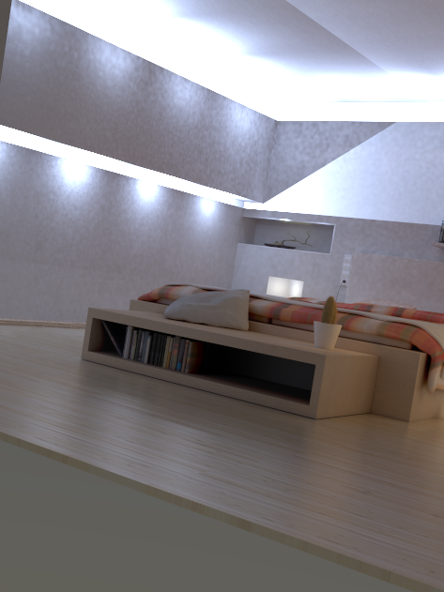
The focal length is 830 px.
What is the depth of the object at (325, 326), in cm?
432.4
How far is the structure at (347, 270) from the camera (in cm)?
771.8
